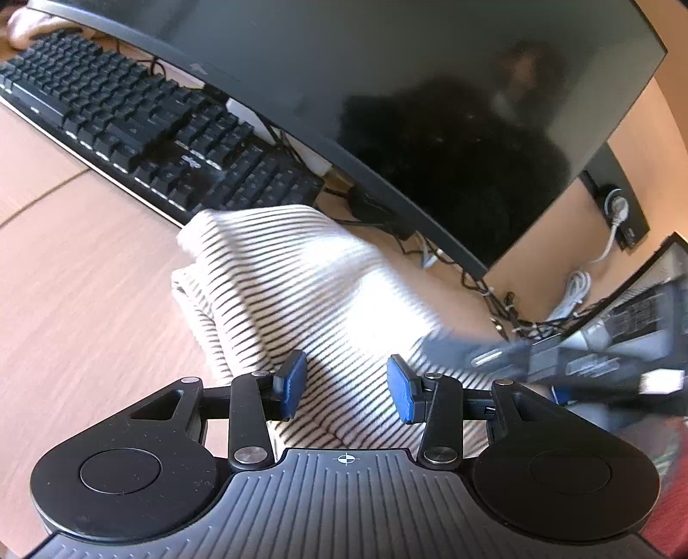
I want to know how far the large curved monitor at (430,107) is from the camera. I need it in meters. Tell me briefly. Answer: About 0.238 m.
I want to know how far the black keyboard at (142,129) is from the camera. I need it in meters. Tell me briefly. Answer: About 0.208 m.
I want to know how far the spot at (345,397) is from the camera. I need it in meters. Tell me briefly. Answer: About 0.133 m.
I want to know how far the spot at (484,300) is from the camera. I need it in meters. Tell me briefly. Answer: About 0.561 m.
I want to know how far the spot at (121,316) is from the camera. I need it in meters. Tell me briefly. Answer: About 0.159 m.
